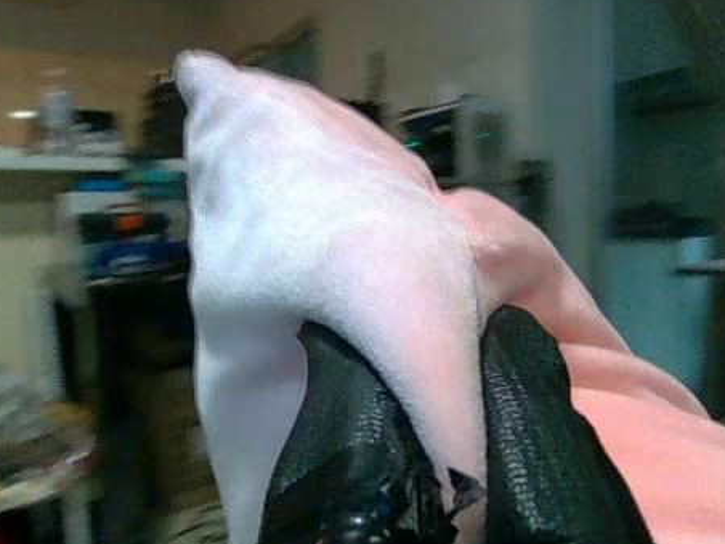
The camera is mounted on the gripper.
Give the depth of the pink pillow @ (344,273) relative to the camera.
7.7 cm.

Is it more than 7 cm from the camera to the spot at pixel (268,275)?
Yes.

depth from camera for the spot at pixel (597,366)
12.8 cm.

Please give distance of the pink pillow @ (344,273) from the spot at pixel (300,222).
2.0 cm.

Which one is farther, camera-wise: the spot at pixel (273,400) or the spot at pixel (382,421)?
The spot at pixel (273,400).

